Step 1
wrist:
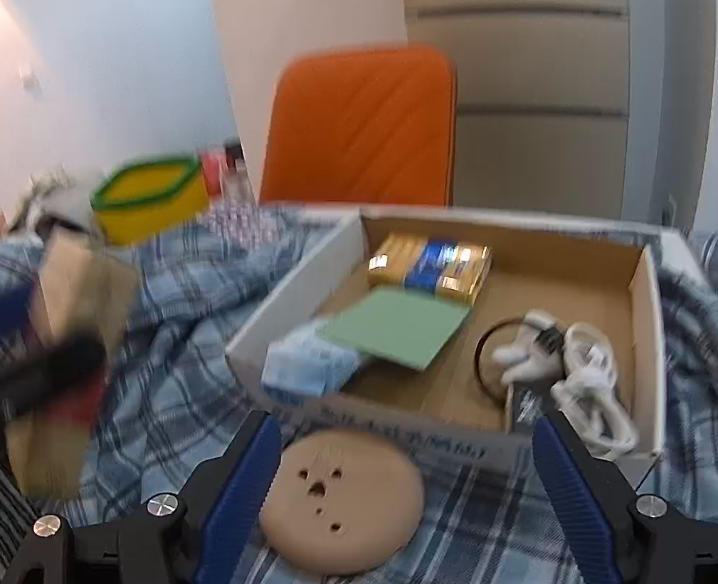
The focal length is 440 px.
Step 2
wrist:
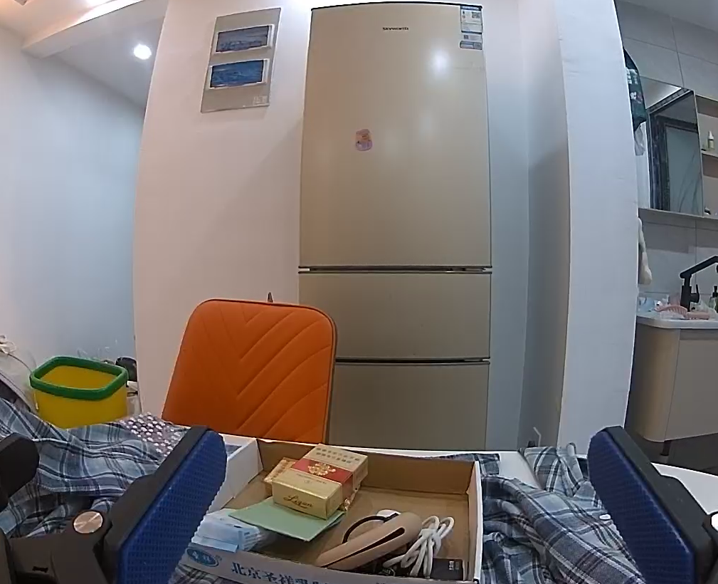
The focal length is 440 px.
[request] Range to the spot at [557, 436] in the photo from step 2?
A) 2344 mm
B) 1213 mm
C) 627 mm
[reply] B
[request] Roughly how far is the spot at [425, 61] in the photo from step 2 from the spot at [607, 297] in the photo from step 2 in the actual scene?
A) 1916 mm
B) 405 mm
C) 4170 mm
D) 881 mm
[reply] D
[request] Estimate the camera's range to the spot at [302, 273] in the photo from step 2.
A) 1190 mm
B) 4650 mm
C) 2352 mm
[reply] A
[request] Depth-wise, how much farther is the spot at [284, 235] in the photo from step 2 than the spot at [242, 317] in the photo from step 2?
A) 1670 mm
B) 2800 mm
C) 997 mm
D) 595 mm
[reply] C
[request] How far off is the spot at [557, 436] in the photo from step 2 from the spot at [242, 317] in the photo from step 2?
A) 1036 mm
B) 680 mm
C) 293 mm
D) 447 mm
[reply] A
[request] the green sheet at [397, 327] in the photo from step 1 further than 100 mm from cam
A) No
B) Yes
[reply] B
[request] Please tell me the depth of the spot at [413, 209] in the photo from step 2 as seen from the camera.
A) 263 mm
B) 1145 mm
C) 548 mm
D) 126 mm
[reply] B
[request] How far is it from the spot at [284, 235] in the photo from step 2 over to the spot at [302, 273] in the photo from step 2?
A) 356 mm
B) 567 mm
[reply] B
